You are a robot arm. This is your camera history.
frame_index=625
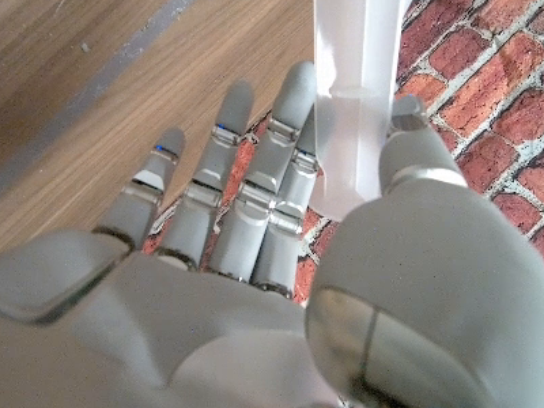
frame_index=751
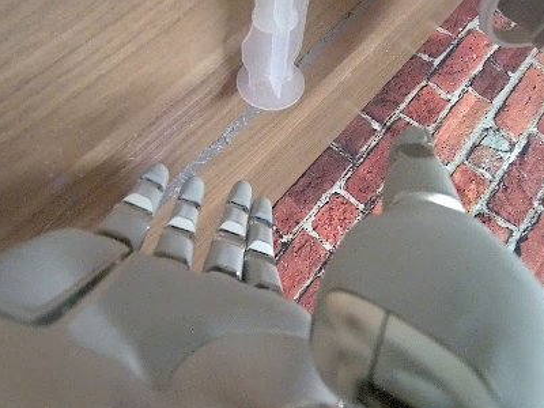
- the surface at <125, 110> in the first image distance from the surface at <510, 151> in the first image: 53 cm
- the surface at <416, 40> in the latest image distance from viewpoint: 60 cm
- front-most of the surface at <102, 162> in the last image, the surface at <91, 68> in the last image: the surface at <91, 68> in the last image
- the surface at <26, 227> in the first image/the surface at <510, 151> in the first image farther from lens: the surface at <510, 151> in the first image
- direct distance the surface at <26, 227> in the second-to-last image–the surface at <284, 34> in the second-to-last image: 40 cm
